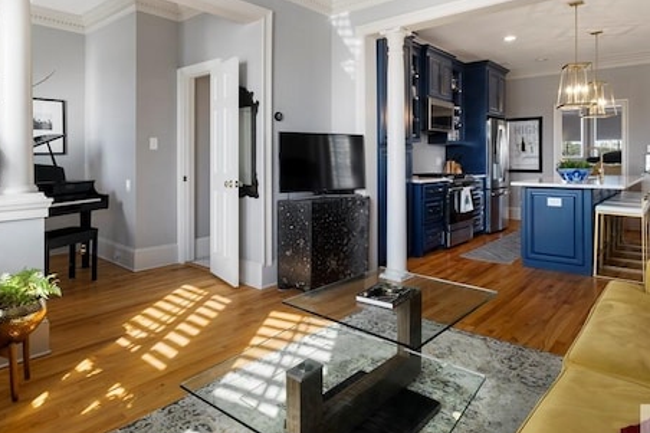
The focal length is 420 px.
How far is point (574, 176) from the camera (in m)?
4.605
